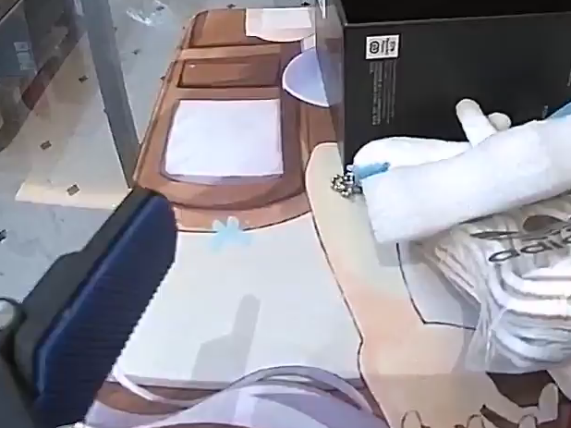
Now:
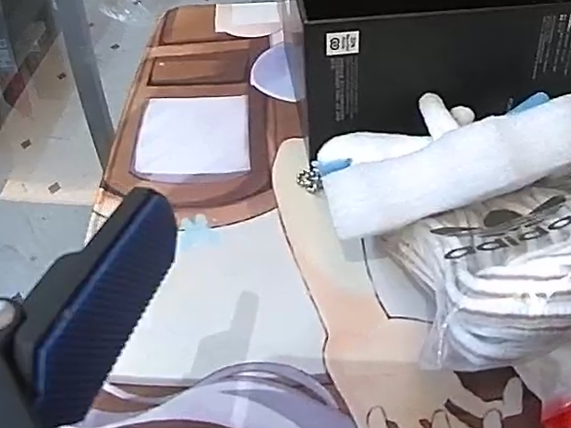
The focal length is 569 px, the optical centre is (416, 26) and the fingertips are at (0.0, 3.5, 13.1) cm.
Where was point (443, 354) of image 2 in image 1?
[490, 356]
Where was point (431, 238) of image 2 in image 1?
[470, 242]
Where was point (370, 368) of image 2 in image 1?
[405, 373]
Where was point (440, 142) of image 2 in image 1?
[479, 147]
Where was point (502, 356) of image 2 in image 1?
[547, 358]
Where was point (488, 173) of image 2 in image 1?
[528, 177]
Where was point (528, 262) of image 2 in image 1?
out of view
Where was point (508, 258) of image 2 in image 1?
[553, 261]
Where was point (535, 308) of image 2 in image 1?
out of view
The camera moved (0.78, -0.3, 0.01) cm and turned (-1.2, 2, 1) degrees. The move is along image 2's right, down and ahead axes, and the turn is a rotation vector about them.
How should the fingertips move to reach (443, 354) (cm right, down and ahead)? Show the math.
In image 1: (490, 356)
Lens distortion: too large to triangulate
Depth ≈ 12.6 cm
Right of the camera ≈ 0.7 cm
Down from the camera ≈ 8.2 cm
From the fingertips = (right, down, depth) - fingertips = (0.7, 8.2, 12.6) - (0.0, 3.5, 13.1) = (0.7, 4.7, -0.5) cm
Between the fingers? no
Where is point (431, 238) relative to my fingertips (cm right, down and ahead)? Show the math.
In image 1: (470, 242)
Lens distortion: too large to triangulate
Depth ≈ 17.2 cm
Right of the camera ≈ 0.5 cm
Down from the camera ≈ 6.7 cm
From the fingertips = (right, down, depth) - fingertips = (0.5, 6.7, 17.2) - (0.0, 3.5, 13.1) = (0.5, 3.2, 4.1) cm
Between the fingers? no
